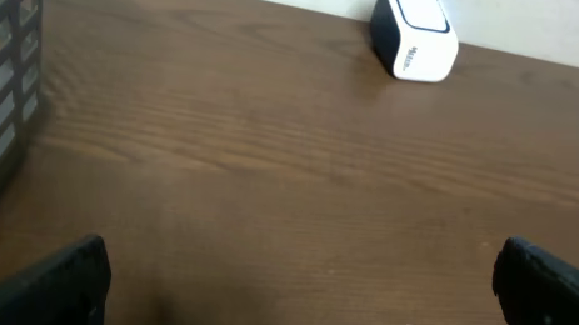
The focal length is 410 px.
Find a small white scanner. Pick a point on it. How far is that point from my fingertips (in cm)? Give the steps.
Where the fingertips would meet: pixel (295, 260), depth ≈ 9.5 cm
Small white scanner: pixel (414, 39), depth ≈ 48.2 cm
Ahead = object depth − fingertip depth = 48.2 − 9.5 = 38.7 cm
Right of the fingertips ≈ 13.7 cm
Down from the fingertips ≈ -12.5 cm
Straight-line distance = √(ahead² + right² + down²) = √(38.7² + 13.7² + (-12.5)²) = 42.9 cm
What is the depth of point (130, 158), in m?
0.305
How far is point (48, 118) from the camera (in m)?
0.313
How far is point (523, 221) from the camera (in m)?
0.369
